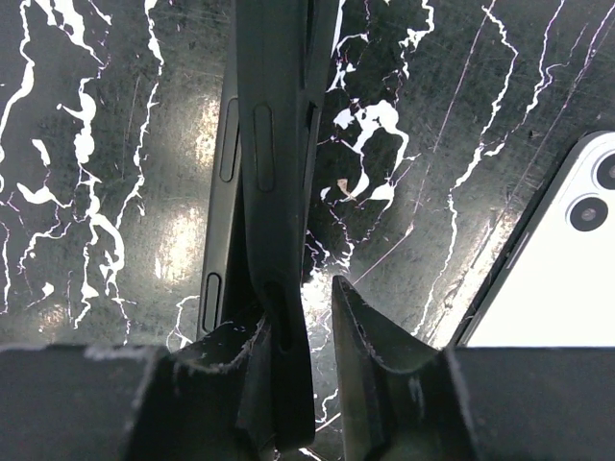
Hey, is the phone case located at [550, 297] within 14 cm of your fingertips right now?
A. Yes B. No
A

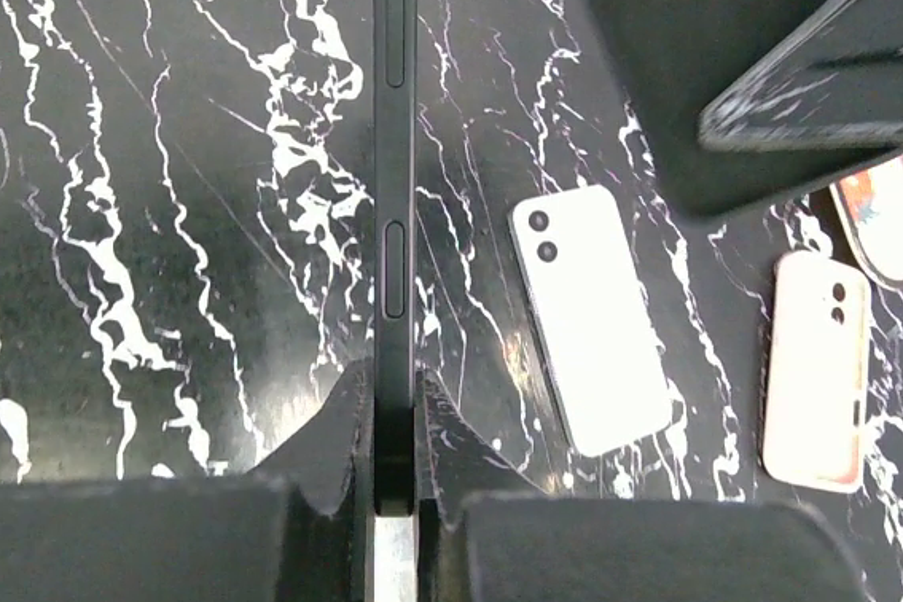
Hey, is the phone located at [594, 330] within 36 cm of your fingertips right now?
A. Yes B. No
A

